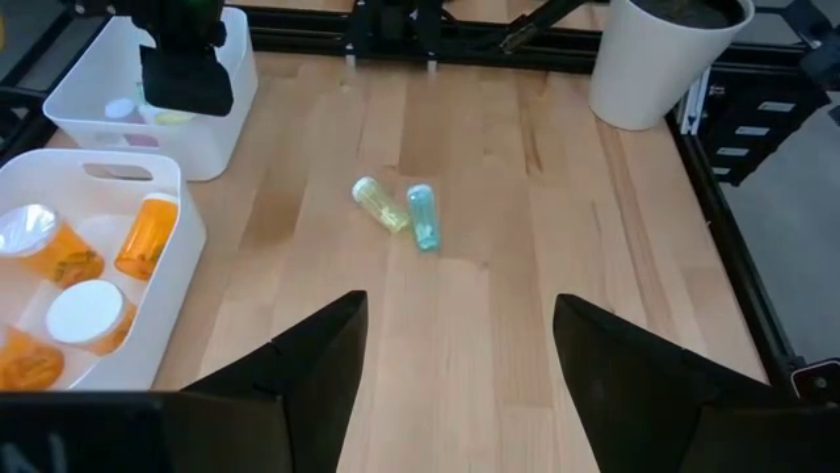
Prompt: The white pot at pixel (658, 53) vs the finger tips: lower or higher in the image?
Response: higher

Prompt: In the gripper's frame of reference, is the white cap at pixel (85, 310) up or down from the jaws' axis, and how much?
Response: down: 8.7 centimetres

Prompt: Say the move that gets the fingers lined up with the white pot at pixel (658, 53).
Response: right: 22.6 centimetres, then up: 8.9 centimetres

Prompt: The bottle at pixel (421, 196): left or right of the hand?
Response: left

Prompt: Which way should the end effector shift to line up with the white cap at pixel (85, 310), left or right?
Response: left

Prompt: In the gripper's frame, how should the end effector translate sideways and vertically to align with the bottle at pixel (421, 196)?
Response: left: 1.3 centimetres, then down: 4.5 centimetres

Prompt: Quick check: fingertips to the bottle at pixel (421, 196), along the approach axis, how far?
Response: 30.9 centimetres

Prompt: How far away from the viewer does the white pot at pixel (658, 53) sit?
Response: 42.7 centimetres

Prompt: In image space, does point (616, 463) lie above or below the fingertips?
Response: below

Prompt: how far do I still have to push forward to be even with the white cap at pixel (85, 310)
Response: 15.5 centimetres

